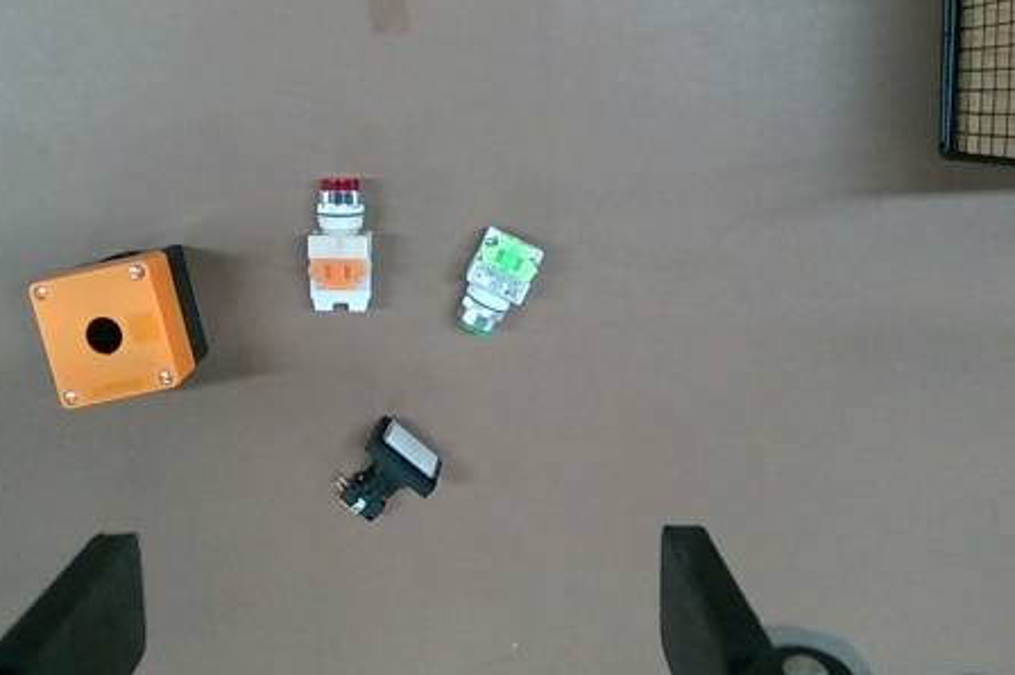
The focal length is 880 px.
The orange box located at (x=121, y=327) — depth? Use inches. 20 in
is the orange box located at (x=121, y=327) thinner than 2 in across No
